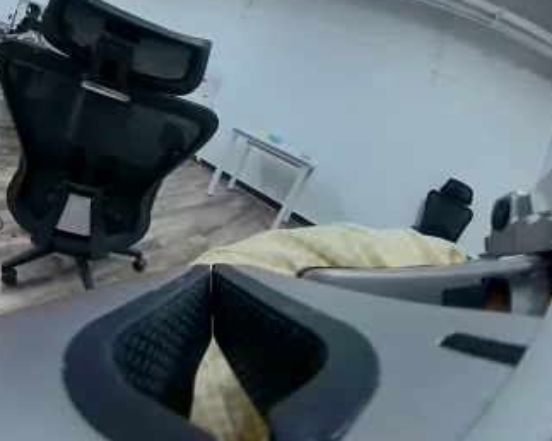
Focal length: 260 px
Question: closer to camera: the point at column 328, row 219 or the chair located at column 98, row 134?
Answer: the chair located at column 98, row 134

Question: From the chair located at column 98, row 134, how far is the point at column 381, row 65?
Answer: approx. 2.87 m

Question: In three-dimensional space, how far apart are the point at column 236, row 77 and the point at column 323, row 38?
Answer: approx. 1.15 m

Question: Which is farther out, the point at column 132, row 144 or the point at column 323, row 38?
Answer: the point at column 323, row 38

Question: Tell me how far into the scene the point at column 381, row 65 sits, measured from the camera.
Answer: approx. 2.41 m

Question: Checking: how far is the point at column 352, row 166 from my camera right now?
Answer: approx. 2.72 m

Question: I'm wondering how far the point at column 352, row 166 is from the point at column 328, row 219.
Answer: approx. 0.61 m

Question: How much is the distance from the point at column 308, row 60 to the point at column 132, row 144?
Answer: approx. 2.71 m

